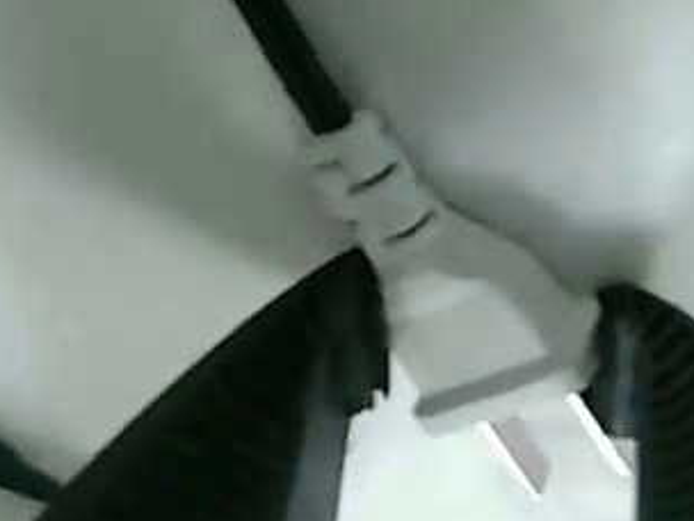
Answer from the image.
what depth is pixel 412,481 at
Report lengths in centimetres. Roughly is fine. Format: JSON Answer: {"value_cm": 16}
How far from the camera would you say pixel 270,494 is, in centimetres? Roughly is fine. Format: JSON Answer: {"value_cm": 10}
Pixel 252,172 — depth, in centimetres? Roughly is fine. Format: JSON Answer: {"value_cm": 13}
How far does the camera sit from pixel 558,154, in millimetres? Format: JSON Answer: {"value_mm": 117}
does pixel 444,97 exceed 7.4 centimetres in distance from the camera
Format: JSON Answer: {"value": true}
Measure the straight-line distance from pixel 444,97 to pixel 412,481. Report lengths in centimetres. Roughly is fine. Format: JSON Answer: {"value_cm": 7}
